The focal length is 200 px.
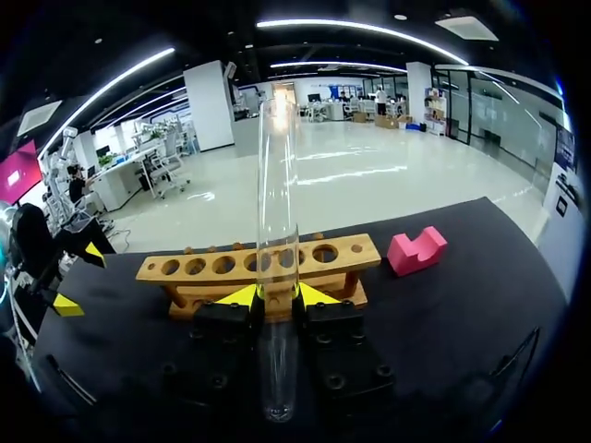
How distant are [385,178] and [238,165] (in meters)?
2.396

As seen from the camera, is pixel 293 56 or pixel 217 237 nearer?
pixel 217 237

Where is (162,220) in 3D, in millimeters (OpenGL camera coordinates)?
(-1476, -63, -2051)

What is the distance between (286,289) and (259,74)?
660.0cm

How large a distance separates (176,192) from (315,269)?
310.1 cm

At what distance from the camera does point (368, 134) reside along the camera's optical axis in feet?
13.879

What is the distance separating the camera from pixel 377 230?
29.7 cm

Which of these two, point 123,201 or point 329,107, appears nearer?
point 123,201

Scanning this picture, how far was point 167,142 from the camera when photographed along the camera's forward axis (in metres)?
2.653

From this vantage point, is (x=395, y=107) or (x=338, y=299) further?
(x=395, y=107)

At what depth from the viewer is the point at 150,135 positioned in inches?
135.11

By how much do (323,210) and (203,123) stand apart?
13.467ft

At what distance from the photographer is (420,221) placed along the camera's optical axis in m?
0.299

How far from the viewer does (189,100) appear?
12.735ft

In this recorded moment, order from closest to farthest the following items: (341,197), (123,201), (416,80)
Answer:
1. (341,197)
2. (123,201)
3. (416,80)

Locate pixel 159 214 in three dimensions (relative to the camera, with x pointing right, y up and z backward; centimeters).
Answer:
(-162.1, 0.4, -218.6)

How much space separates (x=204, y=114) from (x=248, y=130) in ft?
5.700

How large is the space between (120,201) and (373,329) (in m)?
4.012

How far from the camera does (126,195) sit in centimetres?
284.3

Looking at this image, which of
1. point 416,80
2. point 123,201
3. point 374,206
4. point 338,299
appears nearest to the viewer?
point 338,299

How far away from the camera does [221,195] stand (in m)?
2.394

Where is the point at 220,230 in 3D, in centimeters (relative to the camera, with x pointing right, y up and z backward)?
(-58.9, -14.4, -175.8)

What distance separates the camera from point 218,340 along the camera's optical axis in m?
0.066
